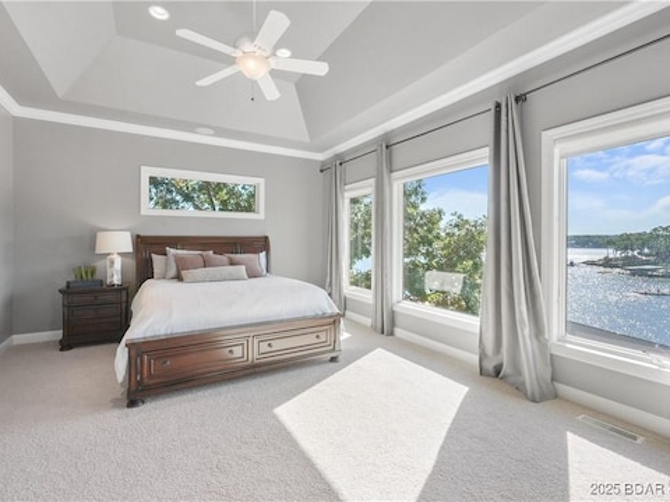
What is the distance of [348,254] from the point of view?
569cm

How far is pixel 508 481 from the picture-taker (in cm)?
185

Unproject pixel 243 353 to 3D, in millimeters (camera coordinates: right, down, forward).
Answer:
(-832, 918, 2986)

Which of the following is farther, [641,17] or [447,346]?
[447,346]

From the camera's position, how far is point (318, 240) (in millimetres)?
6068

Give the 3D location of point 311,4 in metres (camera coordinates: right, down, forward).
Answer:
(-0.22, -2.21, 3.05)

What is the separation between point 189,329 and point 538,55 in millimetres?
3598

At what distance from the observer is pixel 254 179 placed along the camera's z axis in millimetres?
5382

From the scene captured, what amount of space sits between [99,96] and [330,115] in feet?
8.88

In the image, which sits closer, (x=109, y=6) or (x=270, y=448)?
(x=270, y=448)

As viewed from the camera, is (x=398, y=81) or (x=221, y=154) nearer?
(x=398, y=81)

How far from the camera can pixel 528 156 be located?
122 inches

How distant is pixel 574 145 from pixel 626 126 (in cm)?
35

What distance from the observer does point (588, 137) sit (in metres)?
2.78

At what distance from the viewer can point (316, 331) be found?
3.41 metres

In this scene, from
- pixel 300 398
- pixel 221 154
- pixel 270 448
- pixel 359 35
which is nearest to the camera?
pixel 270 448

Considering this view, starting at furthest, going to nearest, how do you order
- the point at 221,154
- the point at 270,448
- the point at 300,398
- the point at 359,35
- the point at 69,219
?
the point at 221,154, the point at 69,219, the point at 359,35, the point at 300,398, the point at 270,448

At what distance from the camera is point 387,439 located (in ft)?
7.17

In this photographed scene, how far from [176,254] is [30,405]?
2246 millimetres

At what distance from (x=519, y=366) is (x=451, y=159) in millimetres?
2125

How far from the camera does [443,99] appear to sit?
12.2 feet

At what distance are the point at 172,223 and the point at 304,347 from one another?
2836 mm

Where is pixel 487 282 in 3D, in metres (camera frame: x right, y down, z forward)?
(1.40, 0.29, 3.29)
